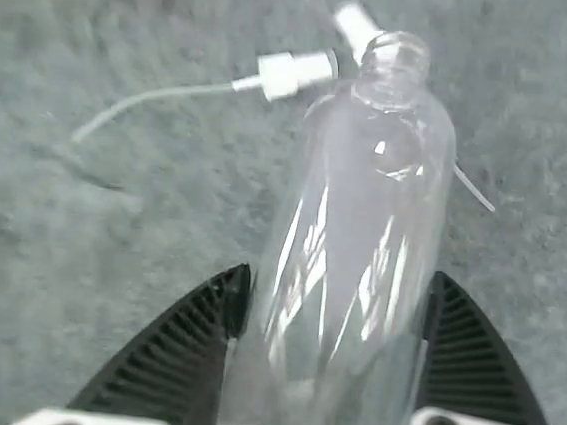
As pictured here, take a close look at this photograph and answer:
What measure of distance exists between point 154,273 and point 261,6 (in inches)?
6.79

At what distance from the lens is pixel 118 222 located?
0.255m

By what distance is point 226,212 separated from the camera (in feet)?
0.856

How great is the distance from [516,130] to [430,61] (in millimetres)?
73

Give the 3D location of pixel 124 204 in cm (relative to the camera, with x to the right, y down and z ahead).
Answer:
(-8.9, -0.5, 25.6)

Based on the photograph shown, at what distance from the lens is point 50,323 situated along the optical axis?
0.821 feet

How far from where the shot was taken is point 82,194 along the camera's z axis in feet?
0.839

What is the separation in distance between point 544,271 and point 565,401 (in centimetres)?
8.7

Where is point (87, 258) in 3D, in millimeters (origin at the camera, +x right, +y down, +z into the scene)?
(-108, 25, 253)

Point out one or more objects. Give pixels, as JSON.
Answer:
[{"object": "topless clear bottle", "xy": [367, 218]}]

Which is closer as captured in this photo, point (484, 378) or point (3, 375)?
point (484, 378)

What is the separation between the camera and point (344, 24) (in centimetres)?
28.3

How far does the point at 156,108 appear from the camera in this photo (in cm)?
26.2

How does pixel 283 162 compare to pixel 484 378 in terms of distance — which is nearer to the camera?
pixel 484 378

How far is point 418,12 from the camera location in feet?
0.953

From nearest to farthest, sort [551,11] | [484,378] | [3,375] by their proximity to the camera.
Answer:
[484,378] < [3,375] < [551,11]

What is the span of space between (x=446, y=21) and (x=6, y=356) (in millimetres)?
329

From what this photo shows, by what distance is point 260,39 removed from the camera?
0.274 meters
